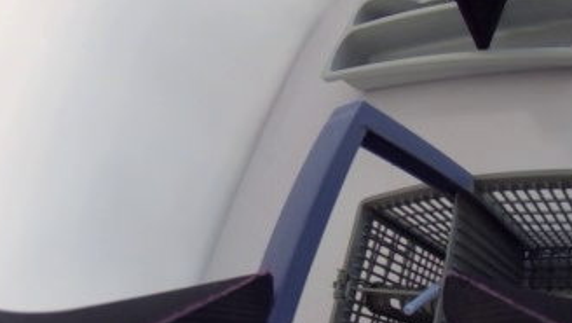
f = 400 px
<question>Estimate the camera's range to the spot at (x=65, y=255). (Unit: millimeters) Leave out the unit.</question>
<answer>554</answer>
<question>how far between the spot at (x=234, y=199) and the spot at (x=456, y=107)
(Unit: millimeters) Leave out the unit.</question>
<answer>435</answer>
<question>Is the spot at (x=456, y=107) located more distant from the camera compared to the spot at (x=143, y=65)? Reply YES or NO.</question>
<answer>NO</answer>
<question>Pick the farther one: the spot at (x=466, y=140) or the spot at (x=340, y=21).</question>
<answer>spot at (x=340, y=21)</answer>
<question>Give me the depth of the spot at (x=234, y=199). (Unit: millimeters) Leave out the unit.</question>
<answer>704</answer>
